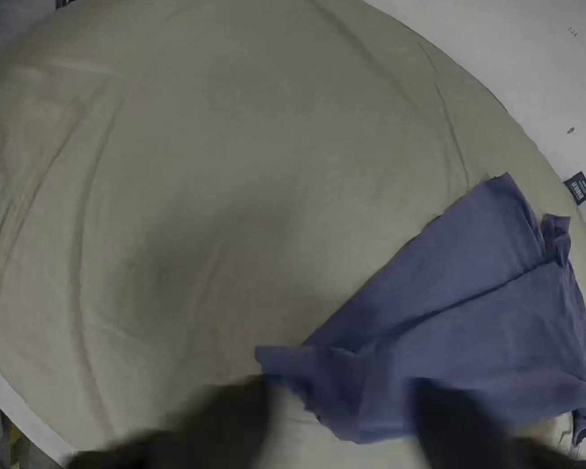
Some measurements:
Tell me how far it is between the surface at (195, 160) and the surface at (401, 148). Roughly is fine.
around 20 centimeters
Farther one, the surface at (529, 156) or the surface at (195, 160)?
the surface at (529, 156)
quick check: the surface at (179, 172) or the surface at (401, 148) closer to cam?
the surface at (179, 172)
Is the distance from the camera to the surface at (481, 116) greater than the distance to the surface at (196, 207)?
yes
